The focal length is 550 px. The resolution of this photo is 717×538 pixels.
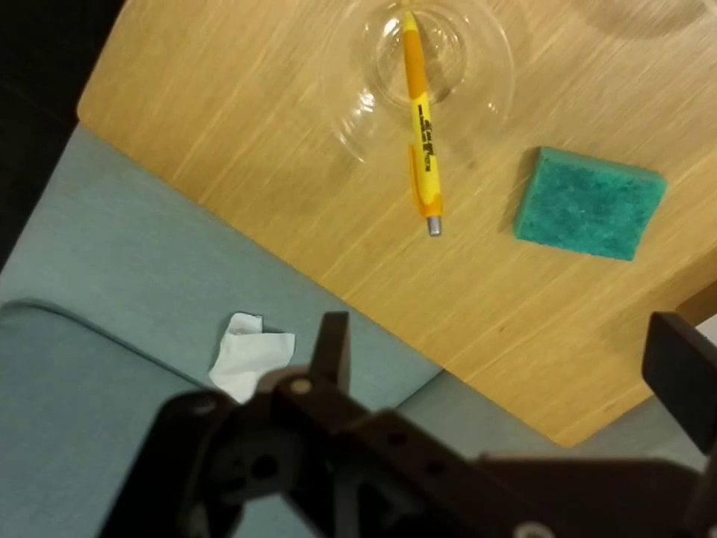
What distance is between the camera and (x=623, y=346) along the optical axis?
1.381ft

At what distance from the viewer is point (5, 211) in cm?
126.3

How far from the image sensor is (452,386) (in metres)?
0.850

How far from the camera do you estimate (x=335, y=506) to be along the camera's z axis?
0.325ft

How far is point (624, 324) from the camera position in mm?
411

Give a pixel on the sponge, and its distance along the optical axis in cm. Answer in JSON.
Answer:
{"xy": [588, 202], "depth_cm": 34.7}

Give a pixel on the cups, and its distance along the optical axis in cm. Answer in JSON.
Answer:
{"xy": [488, 70], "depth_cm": 33.2}

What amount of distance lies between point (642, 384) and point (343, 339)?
389 mm

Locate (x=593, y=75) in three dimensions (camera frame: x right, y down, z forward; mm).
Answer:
(143, -118, 326)

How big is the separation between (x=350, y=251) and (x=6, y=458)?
1.677 ft

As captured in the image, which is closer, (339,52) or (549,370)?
(339,52)

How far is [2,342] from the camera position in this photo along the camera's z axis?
2.384 feet

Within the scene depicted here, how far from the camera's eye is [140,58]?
1.152 feet

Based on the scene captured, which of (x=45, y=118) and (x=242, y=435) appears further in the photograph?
(x=45, y=118)

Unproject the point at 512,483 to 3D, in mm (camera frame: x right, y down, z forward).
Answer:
(25, 34, 86)

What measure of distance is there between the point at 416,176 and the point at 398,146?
83 mm

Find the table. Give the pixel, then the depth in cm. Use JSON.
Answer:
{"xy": [482, 299], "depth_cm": 41.7}

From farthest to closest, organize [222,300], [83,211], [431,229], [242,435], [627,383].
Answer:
1. [222,300]
2. [83,211]
3. [627,383]
4. [431,229]
5. [242,435]

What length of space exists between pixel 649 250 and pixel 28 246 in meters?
0.752

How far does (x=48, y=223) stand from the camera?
2.436 feet
